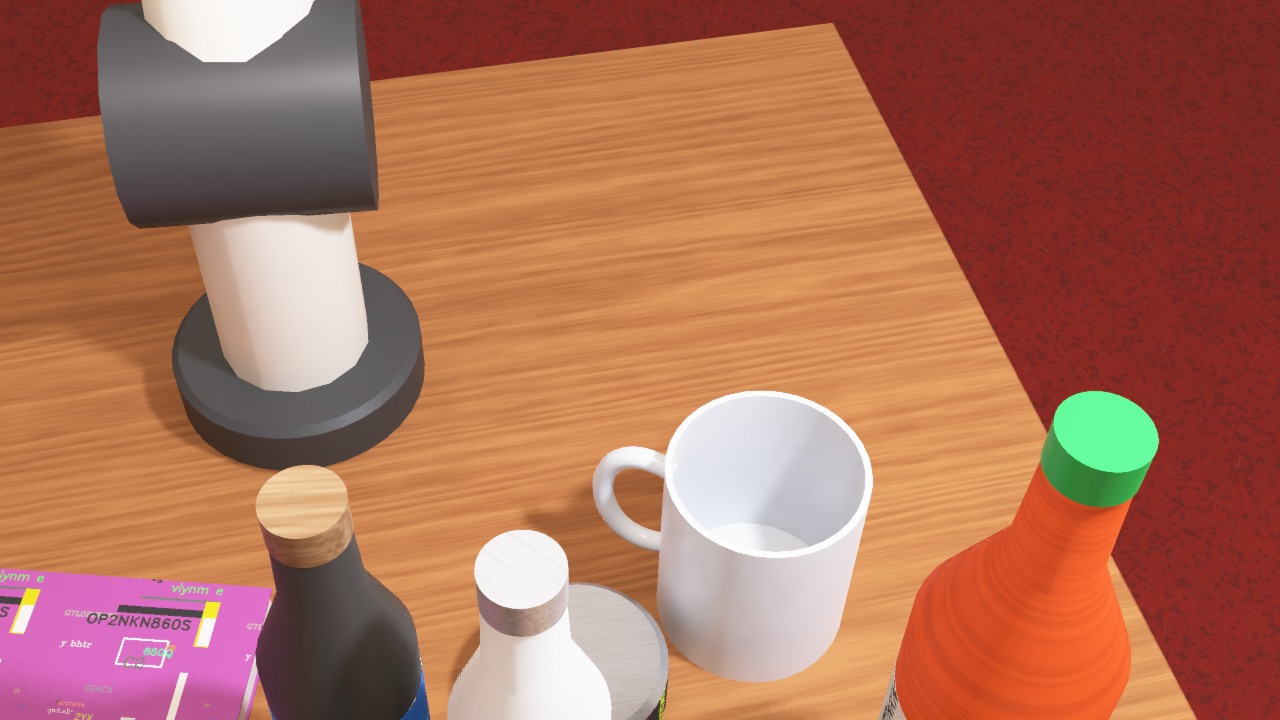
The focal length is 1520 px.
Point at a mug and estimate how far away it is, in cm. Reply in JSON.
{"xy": [759, 502], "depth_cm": 76.3}
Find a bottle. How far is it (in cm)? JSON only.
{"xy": [330, 612], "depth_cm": 52.7}
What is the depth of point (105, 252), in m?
0.897
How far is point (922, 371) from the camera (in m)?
0.853
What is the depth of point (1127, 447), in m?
0.437
